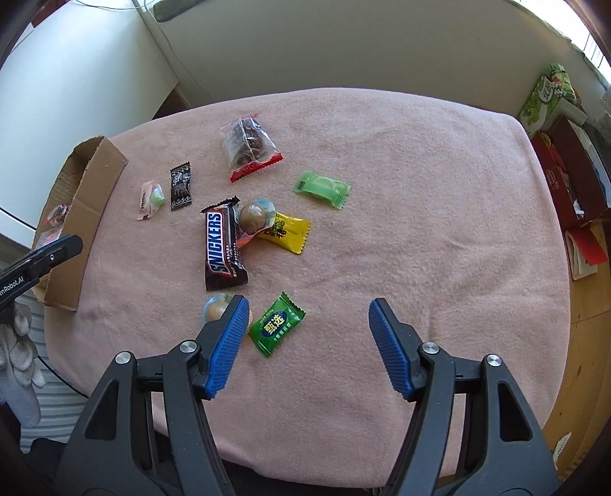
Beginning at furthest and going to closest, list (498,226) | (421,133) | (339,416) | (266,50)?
(266,50), (421,133), (498,226), (339,416)

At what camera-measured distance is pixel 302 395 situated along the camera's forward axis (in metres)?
0.146

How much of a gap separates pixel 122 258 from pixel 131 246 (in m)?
0.020

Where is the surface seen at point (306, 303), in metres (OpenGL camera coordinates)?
(0.000, -0.046, -0.171)

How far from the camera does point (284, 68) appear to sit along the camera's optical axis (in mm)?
532

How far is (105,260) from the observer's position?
21.7 centimetres

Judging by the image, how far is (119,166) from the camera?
0.261 m

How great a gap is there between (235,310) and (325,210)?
4.75 inches

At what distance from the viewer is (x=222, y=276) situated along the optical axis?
181 millimetres

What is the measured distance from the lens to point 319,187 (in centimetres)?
19.7

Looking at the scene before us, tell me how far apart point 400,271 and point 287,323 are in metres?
0.093

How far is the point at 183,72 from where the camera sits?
534 mm

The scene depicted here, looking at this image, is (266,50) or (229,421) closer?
(229,421)

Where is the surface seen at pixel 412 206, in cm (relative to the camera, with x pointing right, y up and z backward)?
(8.9, 2.9, -18.4)

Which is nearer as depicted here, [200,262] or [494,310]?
[494,310]

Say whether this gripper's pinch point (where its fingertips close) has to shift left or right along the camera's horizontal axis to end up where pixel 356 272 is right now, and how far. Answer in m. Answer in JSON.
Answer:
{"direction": "right", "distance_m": 0.037}

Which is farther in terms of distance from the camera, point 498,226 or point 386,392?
point 498,226

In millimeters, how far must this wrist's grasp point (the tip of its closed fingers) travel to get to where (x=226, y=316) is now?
51

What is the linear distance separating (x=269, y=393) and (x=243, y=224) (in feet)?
0.449

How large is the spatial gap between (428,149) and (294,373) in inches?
9.23

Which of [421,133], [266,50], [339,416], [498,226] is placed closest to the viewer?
[339,416]

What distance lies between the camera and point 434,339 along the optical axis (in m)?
0.145

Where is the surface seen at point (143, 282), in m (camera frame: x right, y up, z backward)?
(-0.169, -0.043, -0.199)

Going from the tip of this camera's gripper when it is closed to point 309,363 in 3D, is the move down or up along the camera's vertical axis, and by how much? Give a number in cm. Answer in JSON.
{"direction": "down", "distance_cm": 5.2}

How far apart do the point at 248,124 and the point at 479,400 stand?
0.856ft

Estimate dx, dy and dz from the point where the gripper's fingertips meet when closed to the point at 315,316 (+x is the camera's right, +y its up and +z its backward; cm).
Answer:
(0.6, -1.8, -3.7)

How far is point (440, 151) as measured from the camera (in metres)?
0.198
